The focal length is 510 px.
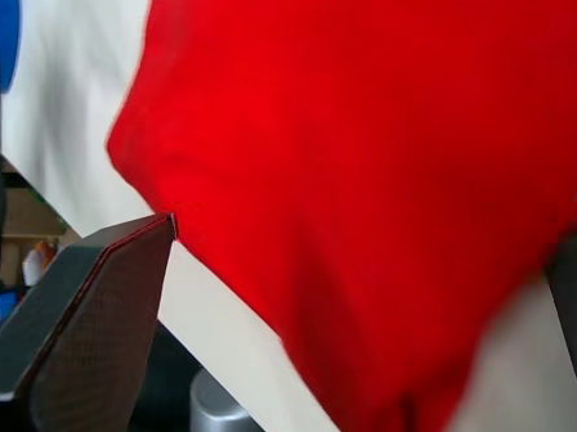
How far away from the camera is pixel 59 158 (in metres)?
0.411

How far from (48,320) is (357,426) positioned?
0.079 m

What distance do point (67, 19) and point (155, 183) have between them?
26.0 centimetres

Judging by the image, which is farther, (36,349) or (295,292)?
(295,292)

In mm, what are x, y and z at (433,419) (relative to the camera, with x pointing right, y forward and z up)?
(31, 111, -44)

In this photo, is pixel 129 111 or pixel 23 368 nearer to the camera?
pixel 23 368

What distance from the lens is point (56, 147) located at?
0.421 m

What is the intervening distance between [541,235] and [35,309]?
3.10 inches

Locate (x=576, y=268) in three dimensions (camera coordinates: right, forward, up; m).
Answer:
(0.048, 0.081, -0.009)

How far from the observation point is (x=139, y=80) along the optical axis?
0.742ft

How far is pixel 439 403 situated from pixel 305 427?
0.172ft

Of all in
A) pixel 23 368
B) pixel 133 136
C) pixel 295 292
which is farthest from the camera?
pixel 133 136

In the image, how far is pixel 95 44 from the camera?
1.104 ft

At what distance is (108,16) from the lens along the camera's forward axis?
314mm

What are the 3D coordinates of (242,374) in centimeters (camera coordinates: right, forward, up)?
(-1.5, 18.1, -5.4)

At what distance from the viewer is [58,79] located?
41.1cm

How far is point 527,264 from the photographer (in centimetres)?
8.7

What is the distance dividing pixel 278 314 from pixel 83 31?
305mm

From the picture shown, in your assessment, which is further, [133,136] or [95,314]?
[133,136]

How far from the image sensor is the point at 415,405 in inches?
4.33

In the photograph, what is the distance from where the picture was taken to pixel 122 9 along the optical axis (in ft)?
0.967

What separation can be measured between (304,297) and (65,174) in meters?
0.329

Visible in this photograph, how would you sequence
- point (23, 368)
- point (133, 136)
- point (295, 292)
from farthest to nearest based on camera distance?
point (133, 136)
point (295, 292)
point (23, 368)
